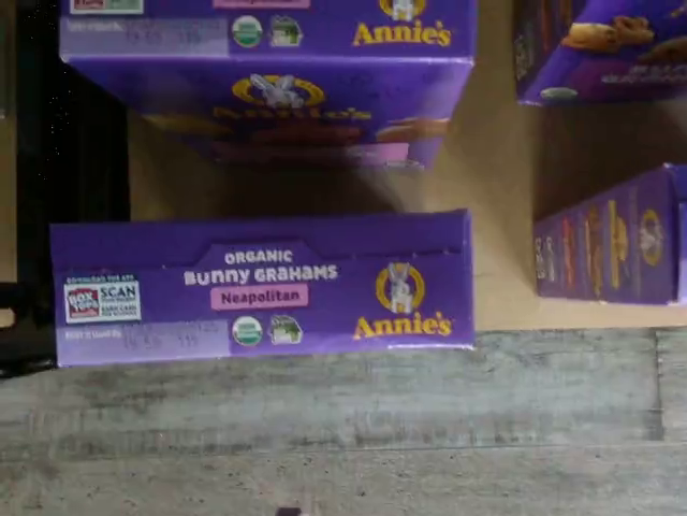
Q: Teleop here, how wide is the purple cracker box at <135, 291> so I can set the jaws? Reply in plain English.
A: About 43mm.
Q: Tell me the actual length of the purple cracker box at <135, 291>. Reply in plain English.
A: close to 135mm
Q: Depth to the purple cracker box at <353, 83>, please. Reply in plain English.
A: About 231mm.
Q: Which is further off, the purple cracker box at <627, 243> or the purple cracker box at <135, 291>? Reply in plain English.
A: The purple cracker box at <627, 243> is the farther one.
